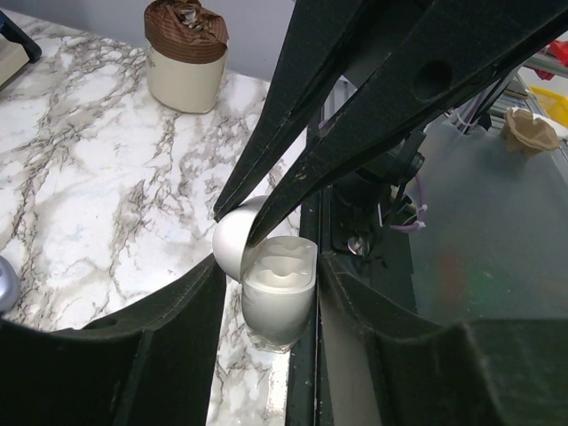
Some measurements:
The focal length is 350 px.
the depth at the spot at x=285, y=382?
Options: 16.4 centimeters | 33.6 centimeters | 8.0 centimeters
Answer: 33.6 centimeters
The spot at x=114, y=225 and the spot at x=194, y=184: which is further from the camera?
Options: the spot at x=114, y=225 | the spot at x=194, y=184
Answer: the spot at x=194, y=184
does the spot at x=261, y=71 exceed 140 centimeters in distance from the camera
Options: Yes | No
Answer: No
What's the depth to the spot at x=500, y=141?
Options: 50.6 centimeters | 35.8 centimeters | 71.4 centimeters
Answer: 71.4 centimeters
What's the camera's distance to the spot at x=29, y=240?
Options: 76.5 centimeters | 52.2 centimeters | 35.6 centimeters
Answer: 35.6 centimeters
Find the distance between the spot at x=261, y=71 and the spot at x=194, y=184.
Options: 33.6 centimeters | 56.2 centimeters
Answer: 33.6 centimeters
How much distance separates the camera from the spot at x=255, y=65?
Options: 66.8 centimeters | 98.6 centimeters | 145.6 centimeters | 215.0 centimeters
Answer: 66.8 centimeters
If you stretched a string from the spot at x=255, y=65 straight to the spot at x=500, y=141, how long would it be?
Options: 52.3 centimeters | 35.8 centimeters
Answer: 52.3 centimeters
